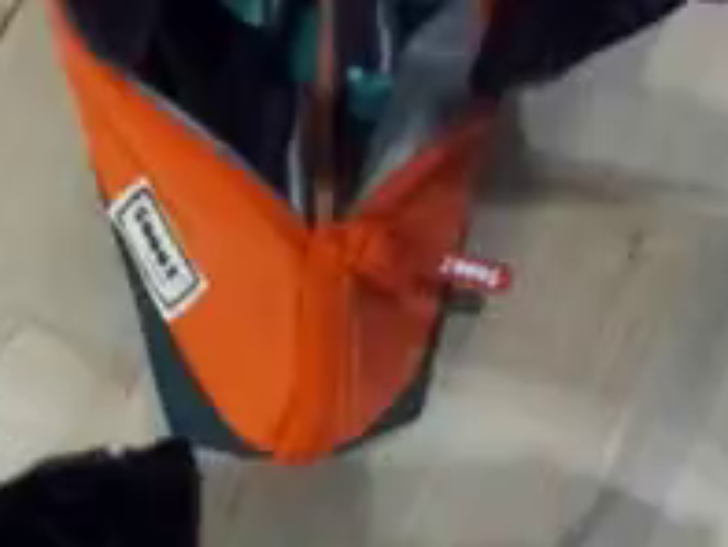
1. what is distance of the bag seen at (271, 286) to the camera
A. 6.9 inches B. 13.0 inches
B
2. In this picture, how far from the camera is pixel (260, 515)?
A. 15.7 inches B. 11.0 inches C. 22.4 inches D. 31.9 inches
A
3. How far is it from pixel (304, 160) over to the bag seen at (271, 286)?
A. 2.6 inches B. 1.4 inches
A
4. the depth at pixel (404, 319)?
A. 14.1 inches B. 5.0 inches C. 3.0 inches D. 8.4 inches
A
